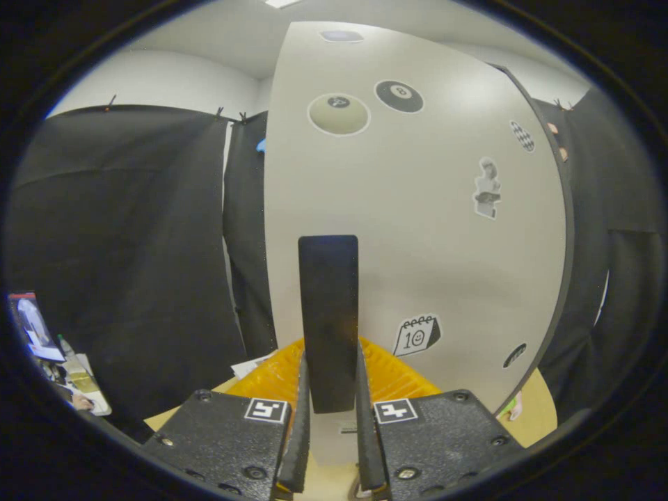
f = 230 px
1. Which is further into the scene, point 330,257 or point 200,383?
point 200,383
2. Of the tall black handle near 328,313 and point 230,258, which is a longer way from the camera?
point 230,258
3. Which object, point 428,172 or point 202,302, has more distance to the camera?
point 202,302
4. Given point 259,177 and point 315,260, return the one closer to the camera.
point 315,260
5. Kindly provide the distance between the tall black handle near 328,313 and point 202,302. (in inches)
40.1
